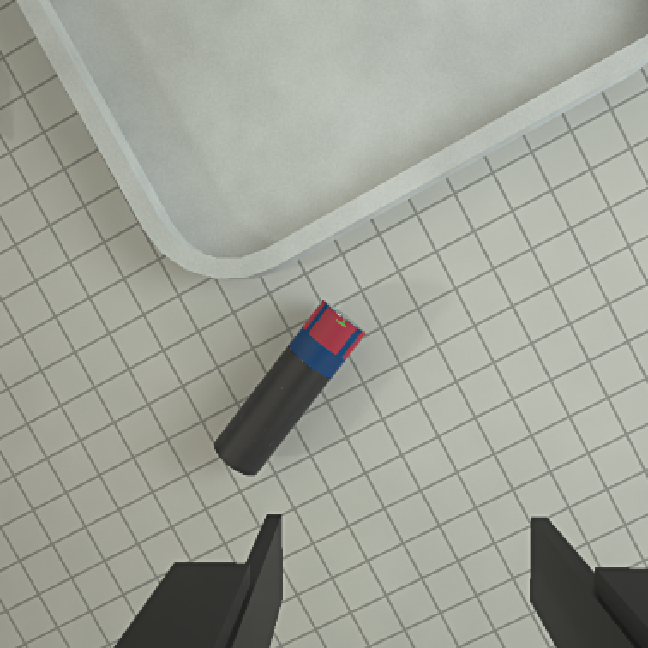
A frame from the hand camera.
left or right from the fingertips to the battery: Left.
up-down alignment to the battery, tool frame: 2.8 centimetres up.
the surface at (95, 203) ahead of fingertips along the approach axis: 8.2 centimetres.
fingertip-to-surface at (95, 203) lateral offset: 11.8 centimetres left.
